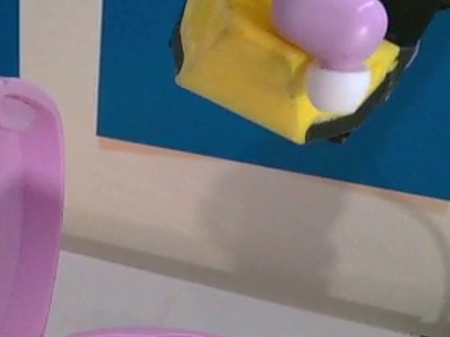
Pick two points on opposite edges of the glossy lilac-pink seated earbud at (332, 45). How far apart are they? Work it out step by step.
True size ≈ 1.7 cm
Opposite edges: (278, 30), (369, 56)
Apparent size = √((369 − 278)² + (56 − 30)²) = 95 px
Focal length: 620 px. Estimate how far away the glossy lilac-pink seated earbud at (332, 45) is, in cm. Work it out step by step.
Depth = focal length × true size ÷ apparent size = 620 × 1.7 ÷ 95 = 11.1 cm
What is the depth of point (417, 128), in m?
0.643
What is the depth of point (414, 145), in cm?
65.0
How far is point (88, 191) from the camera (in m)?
0.809
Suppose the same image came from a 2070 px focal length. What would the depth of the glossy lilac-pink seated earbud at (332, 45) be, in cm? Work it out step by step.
Depth = focal length × true size ÷ apparent size = 2070 × 1.7 ÷ 95 = 37.0 cm
